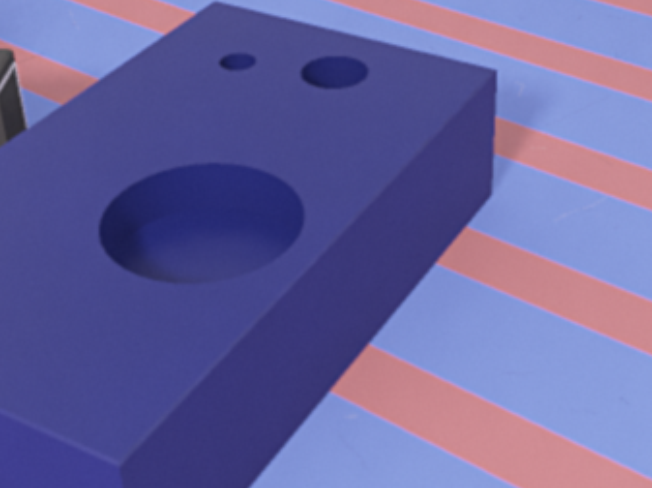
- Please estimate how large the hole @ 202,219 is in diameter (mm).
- About 40 millimeters.
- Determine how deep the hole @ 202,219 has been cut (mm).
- About 11 millimeters.
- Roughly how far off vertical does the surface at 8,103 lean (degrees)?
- About 1°.
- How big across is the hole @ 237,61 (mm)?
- About 9 millimeters.
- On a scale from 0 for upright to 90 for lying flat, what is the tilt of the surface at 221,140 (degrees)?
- About 90°.
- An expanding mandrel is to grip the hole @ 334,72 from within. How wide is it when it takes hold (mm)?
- About 16 millimeters.
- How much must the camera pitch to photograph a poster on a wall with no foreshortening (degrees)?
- About 37°.
